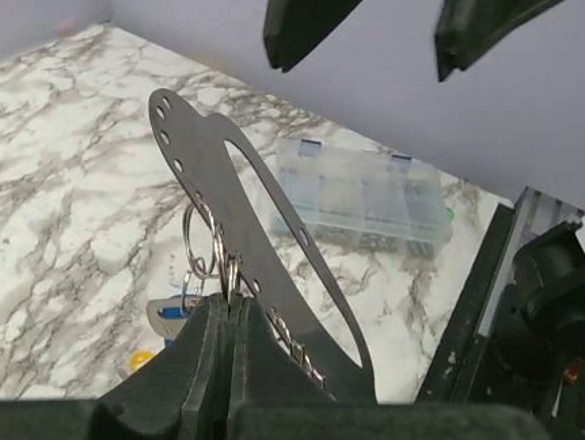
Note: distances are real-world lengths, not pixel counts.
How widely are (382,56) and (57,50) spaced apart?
1.621 feet

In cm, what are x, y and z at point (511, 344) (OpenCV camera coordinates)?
(20.2, 11.6, 50.1)

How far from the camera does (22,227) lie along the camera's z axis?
0.535 metres

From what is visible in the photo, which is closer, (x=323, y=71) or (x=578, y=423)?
(x=578, y=423)

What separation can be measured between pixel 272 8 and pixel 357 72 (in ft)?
2.073

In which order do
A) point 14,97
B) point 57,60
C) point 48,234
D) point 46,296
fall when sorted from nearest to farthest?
1. point 46,296
2. point 48,234
3. point 14,97
4. point 57,60

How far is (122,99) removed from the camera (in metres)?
0.747

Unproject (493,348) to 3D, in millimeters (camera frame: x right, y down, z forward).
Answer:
(197, 127, 530)

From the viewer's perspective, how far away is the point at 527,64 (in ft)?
2.227

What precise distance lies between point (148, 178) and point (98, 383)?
10.89 inches

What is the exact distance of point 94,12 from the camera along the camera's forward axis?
903 millimetres

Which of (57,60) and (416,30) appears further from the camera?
(57,60)

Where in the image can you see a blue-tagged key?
(174, 311)

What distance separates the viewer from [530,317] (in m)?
0.455

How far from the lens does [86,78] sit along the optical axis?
77.2cm

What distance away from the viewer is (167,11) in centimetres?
87.9

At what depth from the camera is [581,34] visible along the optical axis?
638 millimetres

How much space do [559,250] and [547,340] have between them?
0.077 metres
